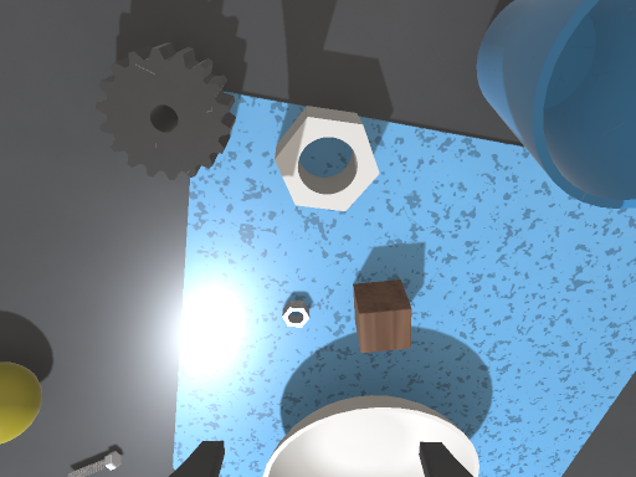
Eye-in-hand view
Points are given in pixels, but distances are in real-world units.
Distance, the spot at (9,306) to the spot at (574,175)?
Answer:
271 millimeters
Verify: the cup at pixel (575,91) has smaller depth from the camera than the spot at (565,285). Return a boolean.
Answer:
true
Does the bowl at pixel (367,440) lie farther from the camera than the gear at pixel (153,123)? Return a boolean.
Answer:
true
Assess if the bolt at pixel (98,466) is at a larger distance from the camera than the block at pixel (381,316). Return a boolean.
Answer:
true
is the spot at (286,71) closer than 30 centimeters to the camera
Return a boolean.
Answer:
true
